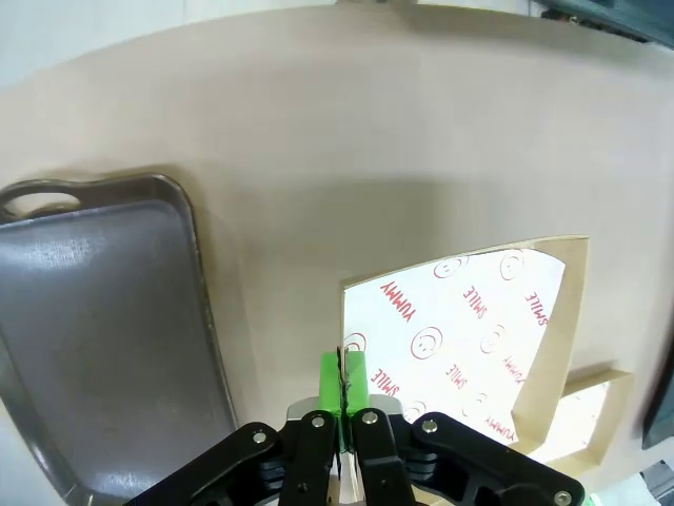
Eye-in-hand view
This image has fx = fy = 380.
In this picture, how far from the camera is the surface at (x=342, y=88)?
It's roughly 238 mm from the lens.
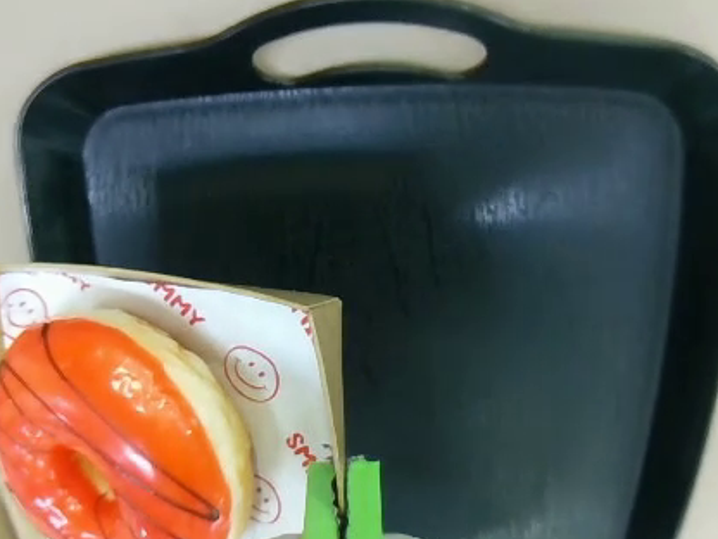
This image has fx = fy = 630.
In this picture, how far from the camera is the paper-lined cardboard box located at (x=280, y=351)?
It's roughly 155 mm from the lens.
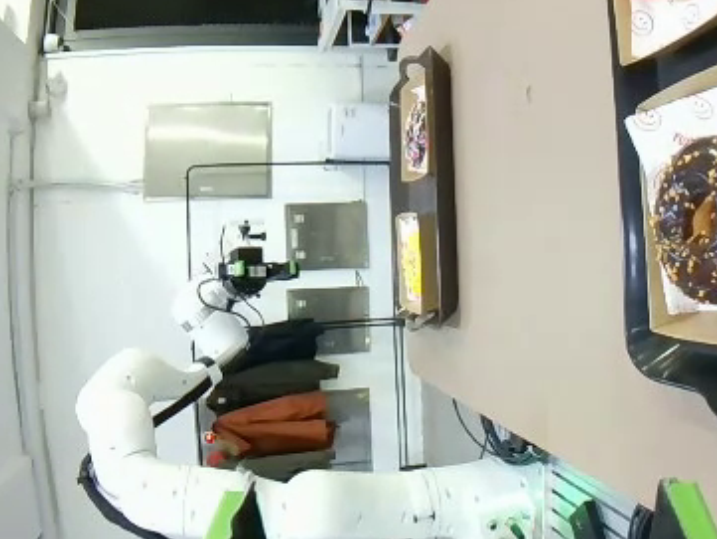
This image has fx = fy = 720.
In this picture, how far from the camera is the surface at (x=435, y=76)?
It's roughly 933 mm from the lens.
